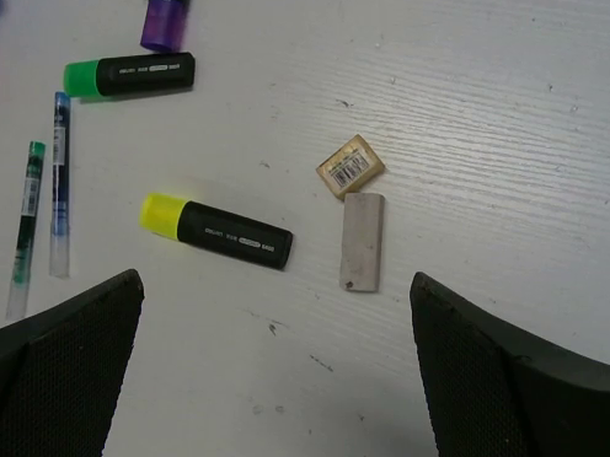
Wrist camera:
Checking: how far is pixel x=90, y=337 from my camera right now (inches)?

4.4 in

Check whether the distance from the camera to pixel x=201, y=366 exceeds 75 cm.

no

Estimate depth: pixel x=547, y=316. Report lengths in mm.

242 mm

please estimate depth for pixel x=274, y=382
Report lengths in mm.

293 mm

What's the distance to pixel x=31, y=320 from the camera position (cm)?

10.1 cm

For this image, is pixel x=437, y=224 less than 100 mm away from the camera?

no

